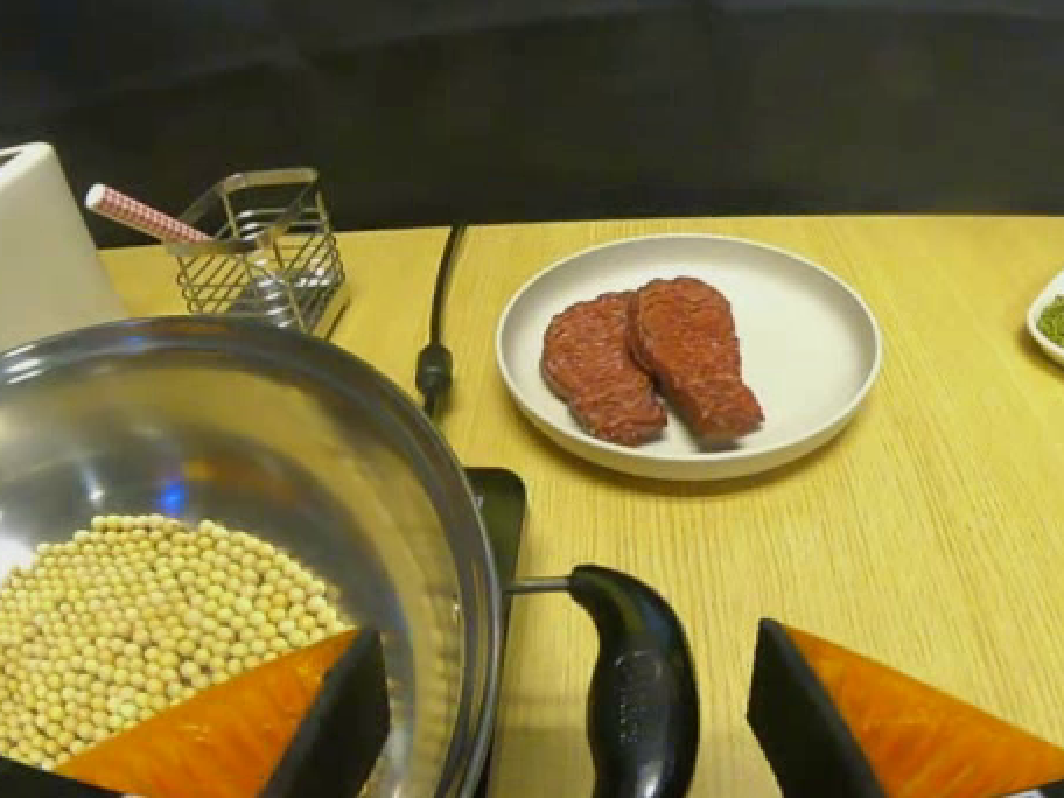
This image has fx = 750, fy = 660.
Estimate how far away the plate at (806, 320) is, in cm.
39.9
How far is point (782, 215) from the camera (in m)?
0.55
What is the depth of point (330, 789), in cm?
9.8
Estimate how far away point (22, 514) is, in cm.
23.0
